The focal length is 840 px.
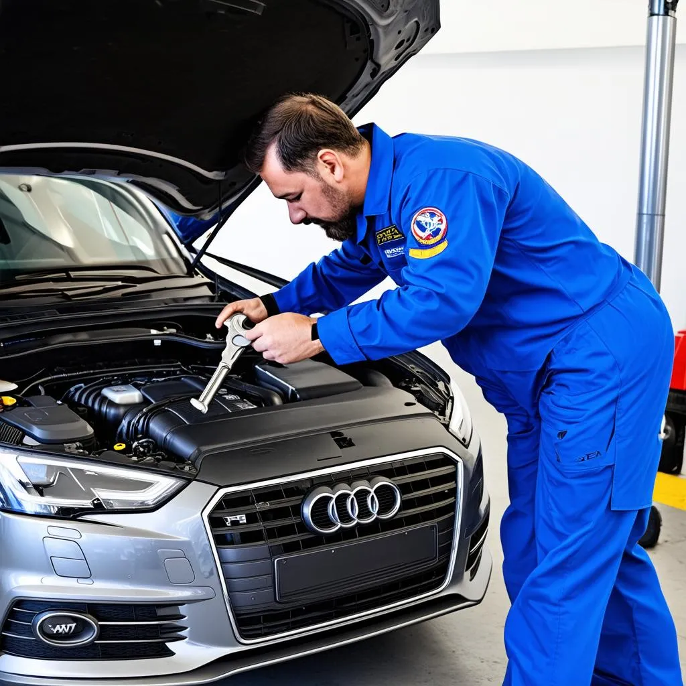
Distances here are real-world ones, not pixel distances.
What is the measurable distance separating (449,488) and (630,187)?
184 inches

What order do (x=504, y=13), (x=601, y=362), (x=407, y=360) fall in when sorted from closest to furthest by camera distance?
(x=601, y=362) → (x=407, y=360) → (x=504, y=13)

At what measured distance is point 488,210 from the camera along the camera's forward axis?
1.72m

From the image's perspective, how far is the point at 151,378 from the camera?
2.40 metres

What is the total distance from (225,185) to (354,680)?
4.80 feet

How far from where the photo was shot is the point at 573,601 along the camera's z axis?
1.83 m

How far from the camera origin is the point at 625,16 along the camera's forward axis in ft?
19.0

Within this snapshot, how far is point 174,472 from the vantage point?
1.83 metres

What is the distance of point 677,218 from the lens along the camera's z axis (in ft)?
19.6

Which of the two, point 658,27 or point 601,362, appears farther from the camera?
point 658,27

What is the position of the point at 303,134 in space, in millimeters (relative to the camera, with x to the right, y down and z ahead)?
(-84, -447, 1796)

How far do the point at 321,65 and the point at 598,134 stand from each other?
4.47m

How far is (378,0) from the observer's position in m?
1.89

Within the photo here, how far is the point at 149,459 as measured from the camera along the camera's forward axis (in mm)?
1899

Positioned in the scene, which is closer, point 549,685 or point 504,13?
point 549,685

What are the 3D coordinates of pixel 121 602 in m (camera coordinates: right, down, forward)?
(-0.46, 0.54, 1.73)

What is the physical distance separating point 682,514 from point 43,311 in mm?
2617

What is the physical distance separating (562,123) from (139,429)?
197 inches

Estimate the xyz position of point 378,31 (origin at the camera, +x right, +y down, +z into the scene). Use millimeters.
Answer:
(85, -756, 2031)

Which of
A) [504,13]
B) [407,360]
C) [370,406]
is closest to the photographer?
[370,406]

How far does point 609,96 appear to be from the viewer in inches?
236

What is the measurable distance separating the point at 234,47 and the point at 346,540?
1.18 meters

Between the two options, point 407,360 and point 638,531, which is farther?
point 407,360
